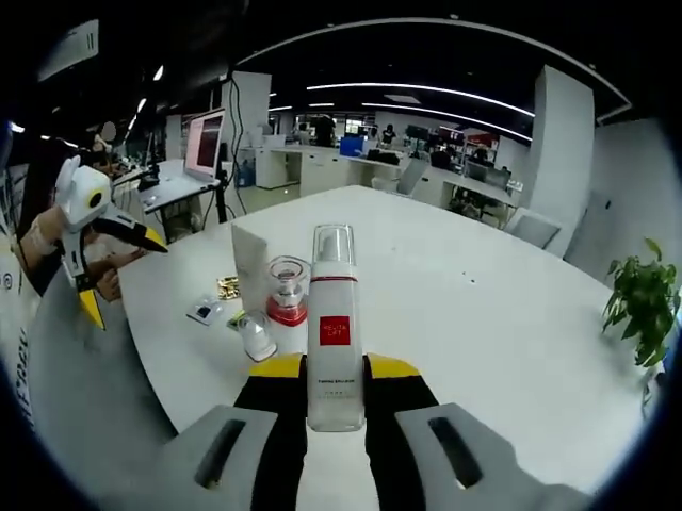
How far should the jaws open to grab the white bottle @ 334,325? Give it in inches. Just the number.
1.0
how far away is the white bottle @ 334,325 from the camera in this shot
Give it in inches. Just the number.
4.4
